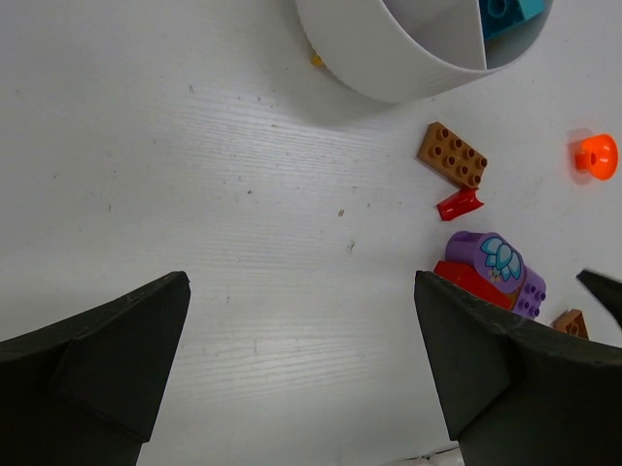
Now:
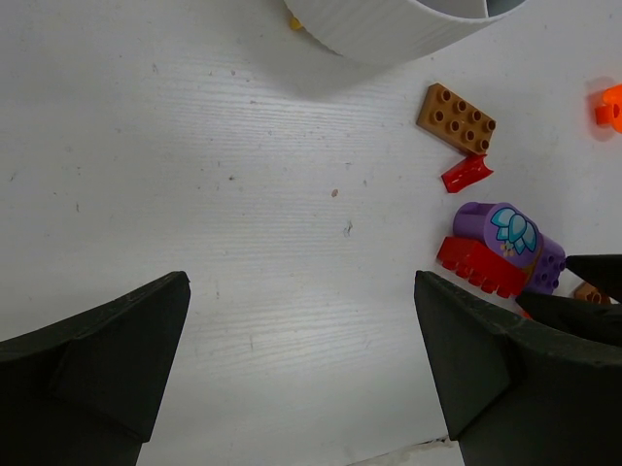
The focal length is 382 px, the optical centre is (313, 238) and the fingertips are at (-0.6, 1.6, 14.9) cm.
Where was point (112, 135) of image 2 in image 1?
[147, 145]
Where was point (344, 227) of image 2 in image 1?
[347, 245]
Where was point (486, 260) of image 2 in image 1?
[474, 283]
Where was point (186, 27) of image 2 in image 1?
[221, 56]
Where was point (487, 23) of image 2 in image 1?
[485, 74]
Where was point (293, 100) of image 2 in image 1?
[310, 127]
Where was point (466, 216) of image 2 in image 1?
[458, 242]
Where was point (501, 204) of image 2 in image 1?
[490, 233]
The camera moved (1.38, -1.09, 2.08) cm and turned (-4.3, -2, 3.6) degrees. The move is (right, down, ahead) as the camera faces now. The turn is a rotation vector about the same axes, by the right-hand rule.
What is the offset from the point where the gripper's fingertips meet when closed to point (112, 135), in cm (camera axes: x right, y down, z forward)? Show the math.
In image 1: (147, 145)
Lens distortion: small
Without the rotation = (147, 145) rotated by (4.3, 2, -3.6) degrees = (153, 126)
Shift in x = 153 - 112 = 41 px
Pixels from centre = 153 - 313 = -160 px
Depth = (focal length · move right - pixels from centre · move ahead) / shift = (382 · 1.38 - (-160) · 2.08) / 41 = (527.16 - (-332.8)) / 41 = 859.96 / 41 = 21.0 cm
Right of the camera ≈ -11.2 cm
Down from the camera ≈ -5.7 cm
From the fingertips = (right, down, depth) - fingertips = (-11.2, -5.7, 21.0) - (-0.6, 1.6, 14.9) = (-10.6, -7.3, 6.1) cm
If I closed now, would that point be between the fingertips? no
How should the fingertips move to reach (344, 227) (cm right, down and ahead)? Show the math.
In image 1: (347, 245)
Lens distortion: small
Without the rotation = (347, 245) rotated by (4.3, 2, -3.6) degrees = (360, 214)
Shift in x = 360 - 344 = 16 px
Pixels from centre = 360 - 313 = 47 px
Depth = (focal length · move right - pixels from centre · move ahead) / shift = (382 · 1.38 - 47 · 2.08) / 16 = (527.16 - 97.76) / 16 = 429.4 / 16 = 26.8 cm
Right of the camera = (x - centre x) · depth / focal length = (344 - 313) · 26.8 / 382 = 2.2 cm
Down from the camera = (y - centre y) · depth / focal length = (227 - 238) · 26.8 / 382 = -0.8 cm
From the fingertips = (right, down, depth) - fingertips = (2.2, -0.8, 26.8) - (-0.6, 1.6, 14.9) = (2.8, -2.4, 11.9) cm
If I closed now, would that point be between the fingertips? no
